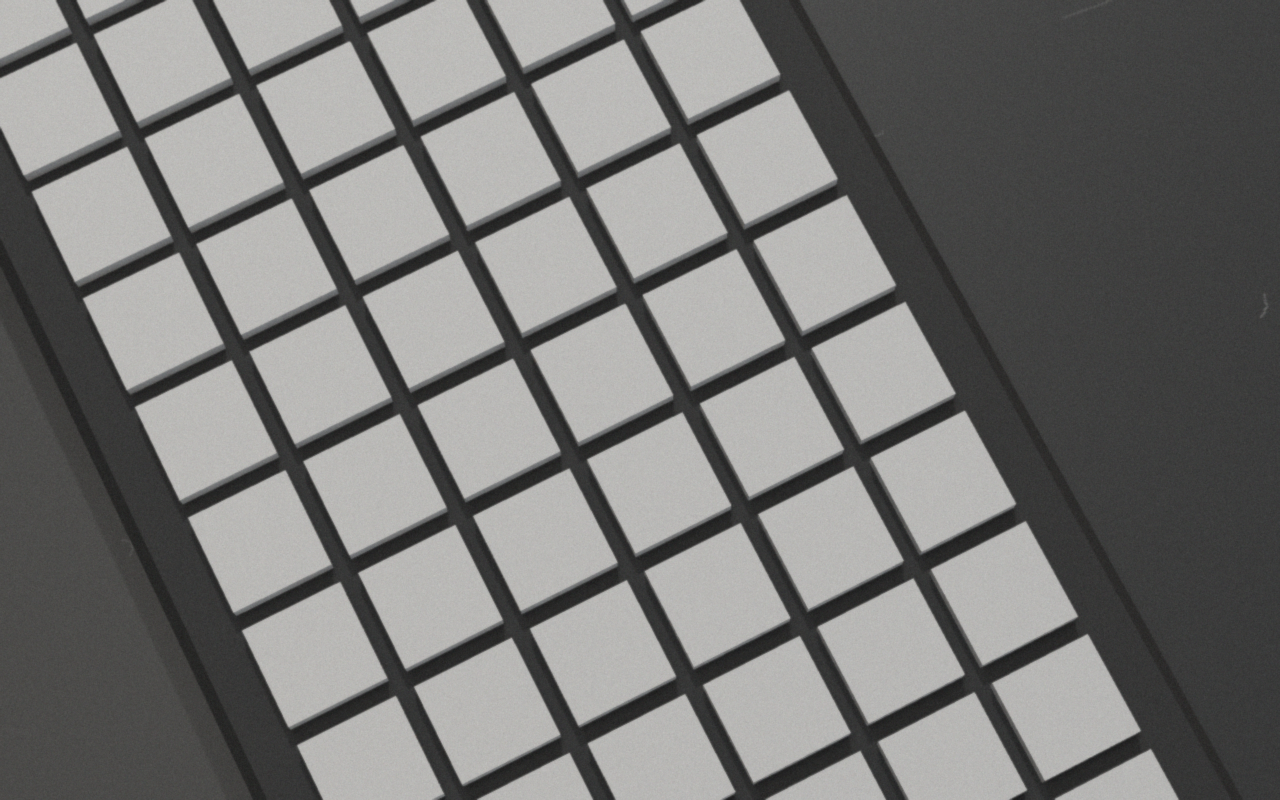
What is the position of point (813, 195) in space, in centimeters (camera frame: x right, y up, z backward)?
(2.7, 3.2, -43.6)

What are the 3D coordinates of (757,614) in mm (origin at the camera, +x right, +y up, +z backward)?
(17, -32, -418)

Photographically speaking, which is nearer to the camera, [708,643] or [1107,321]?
[708,643]

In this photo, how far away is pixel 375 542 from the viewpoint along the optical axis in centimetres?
42.0

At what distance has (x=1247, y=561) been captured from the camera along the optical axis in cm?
43.7

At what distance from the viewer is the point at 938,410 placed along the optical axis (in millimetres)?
428

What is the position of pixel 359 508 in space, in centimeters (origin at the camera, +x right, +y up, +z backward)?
(-4.2, -1.6, -42.1)

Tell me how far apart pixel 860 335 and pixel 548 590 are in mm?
61

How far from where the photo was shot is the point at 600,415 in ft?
1.393

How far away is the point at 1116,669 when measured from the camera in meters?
0.419

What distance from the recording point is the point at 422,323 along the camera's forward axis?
0.428 meters

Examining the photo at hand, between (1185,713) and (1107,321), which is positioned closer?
(1185,713)

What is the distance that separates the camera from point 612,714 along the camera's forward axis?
0.417 metres

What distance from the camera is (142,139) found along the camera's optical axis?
0.438 m

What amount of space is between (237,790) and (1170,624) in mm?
145

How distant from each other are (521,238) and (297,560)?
0.060 metres

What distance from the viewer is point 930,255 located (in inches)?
17.07

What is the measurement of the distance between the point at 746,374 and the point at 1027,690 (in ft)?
0.208

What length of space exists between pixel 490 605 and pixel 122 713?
61 millimetres

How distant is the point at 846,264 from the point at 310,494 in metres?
0.088
